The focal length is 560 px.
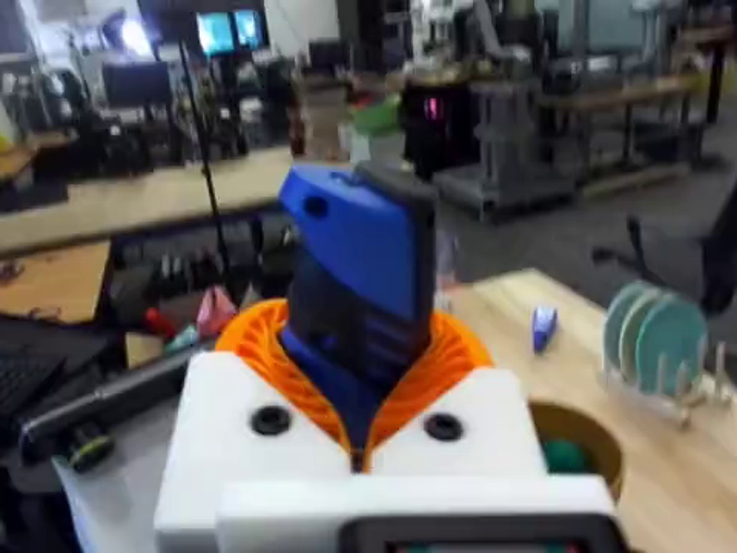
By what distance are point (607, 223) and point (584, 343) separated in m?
3.002

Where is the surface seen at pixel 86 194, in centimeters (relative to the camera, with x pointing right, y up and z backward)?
(-109.4, 31.9, -213.2)

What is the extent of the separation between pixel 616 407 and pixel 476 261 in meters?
2.519

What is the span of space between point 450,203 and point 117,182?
98.81 inches

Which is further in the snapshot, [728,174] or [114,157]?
[728,174]

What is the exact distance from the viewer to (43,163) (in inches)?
131.61

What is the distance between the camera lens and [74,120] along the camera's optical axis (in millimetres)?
3868

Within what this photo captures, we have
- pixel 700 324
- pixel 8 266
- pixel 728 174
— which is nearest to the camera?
pixel 700 324

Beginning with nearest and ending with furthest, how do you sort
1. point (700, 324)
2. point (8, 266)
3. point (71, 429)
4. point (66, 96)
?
point (71, 429), point (700, 324), point (8, 266), point (66, 96)

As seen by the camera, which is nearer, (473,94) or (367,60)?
(473,94)

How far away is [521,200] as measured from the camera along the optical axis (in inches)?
150.53

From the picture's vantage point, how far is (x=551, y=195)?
154.68 inches

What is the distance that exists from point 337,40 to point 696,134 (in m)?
3.084

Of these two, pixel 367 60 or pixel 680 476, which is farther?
pixel 367 60

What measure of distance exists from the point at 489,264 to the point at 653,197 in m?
1.567

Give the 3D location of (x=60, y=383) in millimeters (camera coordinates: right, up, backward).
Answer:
(-447, -155, -800)

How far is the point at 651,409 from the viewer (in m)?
0.687

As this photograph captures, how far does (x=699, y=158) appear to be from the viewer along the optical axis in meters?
4.636

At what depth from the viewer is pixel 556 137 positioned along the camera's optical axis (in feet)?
14.856

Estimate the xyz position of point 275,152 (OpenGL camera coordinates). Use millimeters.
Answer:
(-425, 565, -2542)

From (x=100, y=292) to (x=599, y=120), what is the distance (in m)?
4.715

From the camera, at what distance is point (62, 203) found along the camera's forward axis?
6.716 feet

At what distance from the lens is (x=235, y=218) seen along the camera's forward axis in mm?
1902
